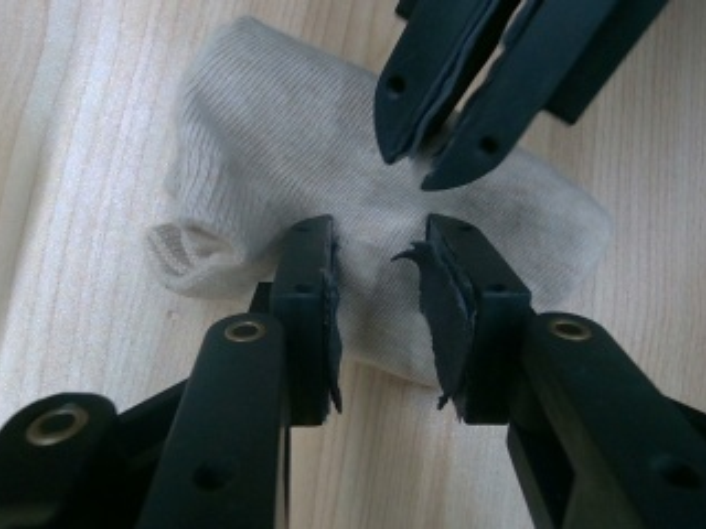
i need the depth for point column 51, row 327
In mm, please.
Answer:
119 millimeters
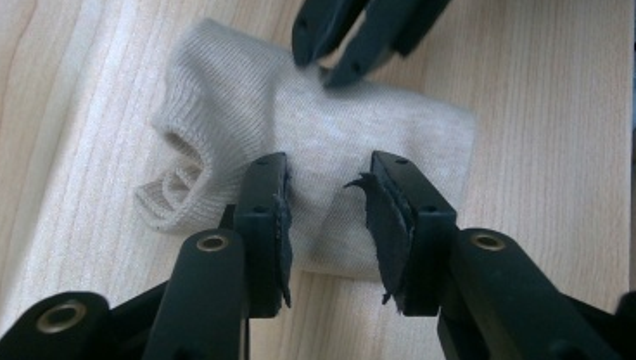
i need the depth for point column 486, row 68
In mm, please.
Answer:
146 millimeters
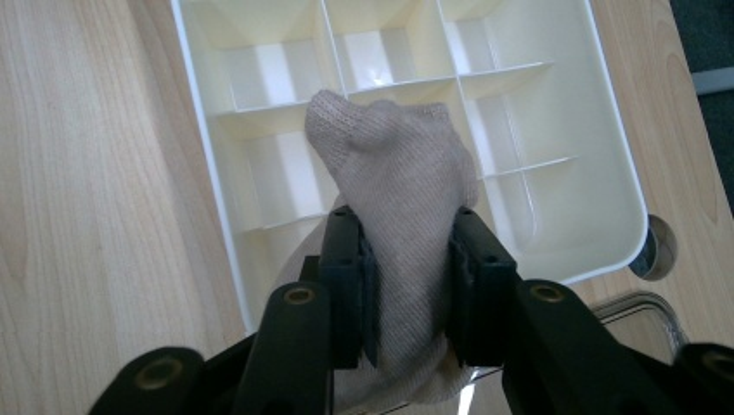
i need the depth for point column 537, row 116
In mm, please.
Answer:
242 millimeters
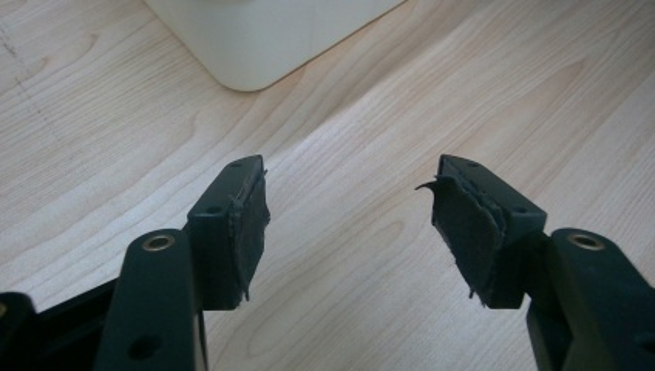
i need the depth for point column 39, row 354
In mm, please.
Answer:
59 millimeters
